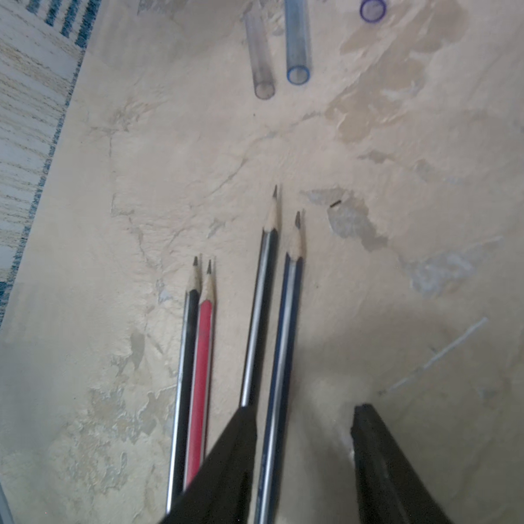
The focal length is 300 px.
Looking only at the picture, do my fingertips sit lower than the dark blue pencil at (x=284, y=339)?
Yes
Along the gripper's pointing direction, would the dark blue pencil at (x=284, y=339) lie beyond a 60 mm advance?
No
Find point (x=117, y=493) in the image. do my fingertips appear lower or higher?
Higher
